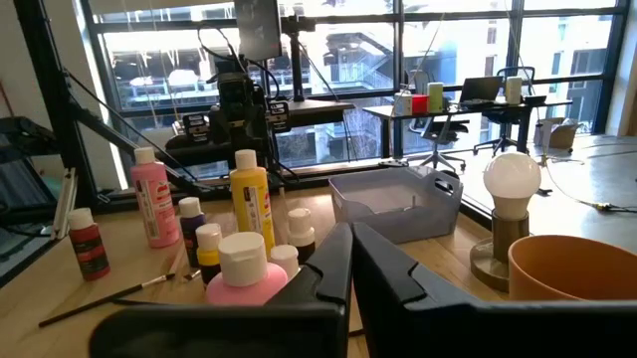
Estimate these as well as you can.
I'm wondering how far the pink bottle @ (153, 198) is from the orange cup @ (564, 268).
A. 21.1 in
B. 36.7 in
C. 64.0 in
A.
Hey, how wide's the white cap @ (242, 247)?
1.0 in.
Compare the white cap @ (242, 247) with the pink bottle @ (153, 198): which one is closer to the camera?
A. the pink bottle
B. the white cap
B.
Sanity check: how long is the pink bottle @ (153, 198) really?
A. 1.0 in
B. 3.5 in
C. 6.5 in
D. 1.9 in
C.
